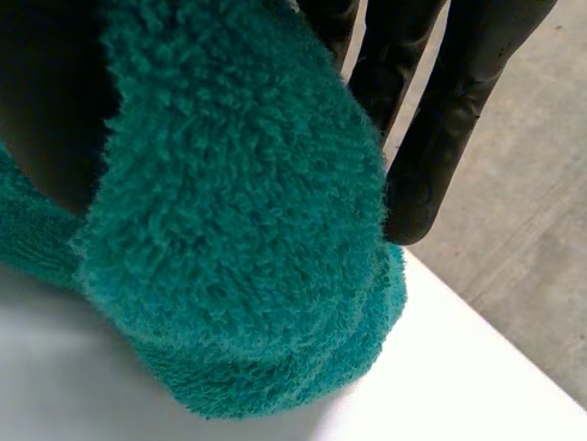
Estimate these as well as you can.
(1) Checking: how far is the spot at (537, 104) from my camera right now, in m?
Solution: 0.586 m.
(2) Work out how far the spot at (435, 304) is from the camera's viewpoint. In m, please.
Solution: 0.472 m.
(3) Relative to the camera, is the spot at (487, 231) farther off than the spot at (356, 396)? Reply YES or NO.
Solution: YES.
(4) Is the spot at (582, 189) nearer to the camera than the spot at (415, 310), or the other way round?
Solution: The spot at (415, 310).
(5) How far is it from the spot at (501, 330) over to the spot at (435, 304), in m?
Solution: 0.147 m.
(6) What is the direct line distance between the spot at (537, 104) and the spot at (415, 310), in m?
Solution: 0.339 m.
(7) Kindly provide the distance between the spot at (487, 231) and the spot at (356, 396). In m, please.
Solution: 0.435 m.
